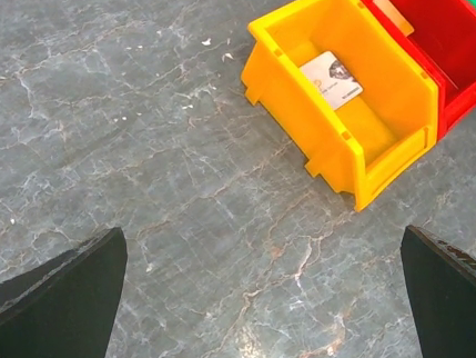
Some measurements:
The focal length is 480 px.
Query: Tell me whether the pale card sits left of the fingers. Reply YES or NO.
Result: NO
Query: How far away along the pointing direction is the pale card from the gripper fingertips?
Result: 12 inches
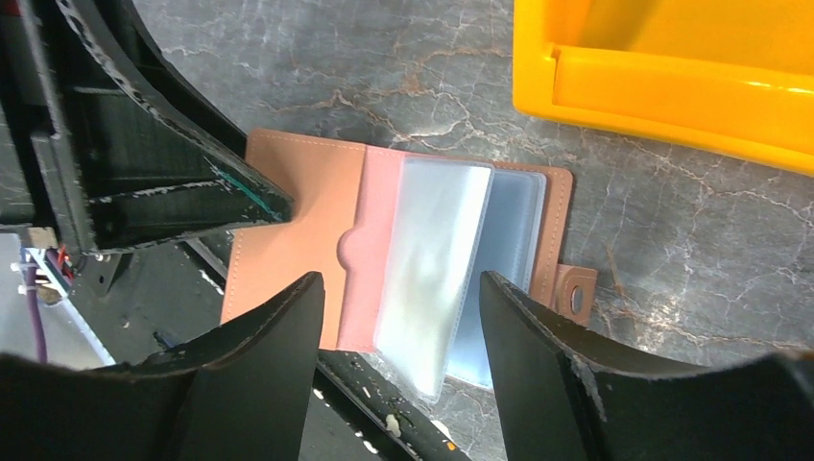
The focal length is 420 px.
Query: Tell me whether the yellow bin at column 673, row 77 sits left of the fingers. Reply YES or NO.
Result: NO
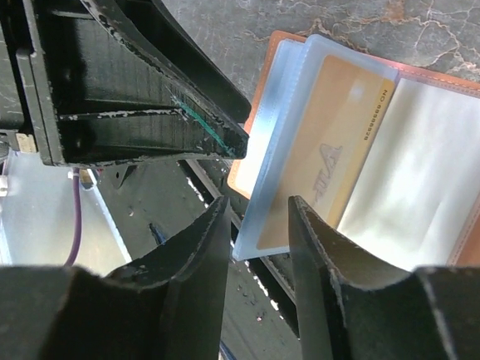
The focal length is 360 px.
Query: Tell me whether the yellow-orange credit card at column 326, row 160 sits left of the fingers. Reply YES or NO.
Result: NO
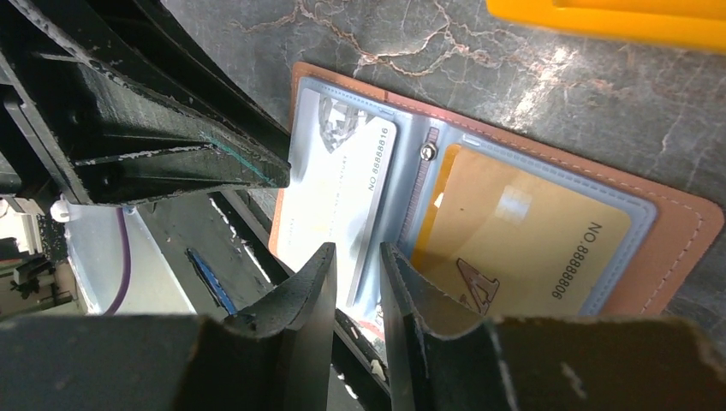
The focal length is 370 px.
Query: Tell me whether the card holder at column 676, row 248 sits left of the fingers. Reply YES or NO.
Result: NO
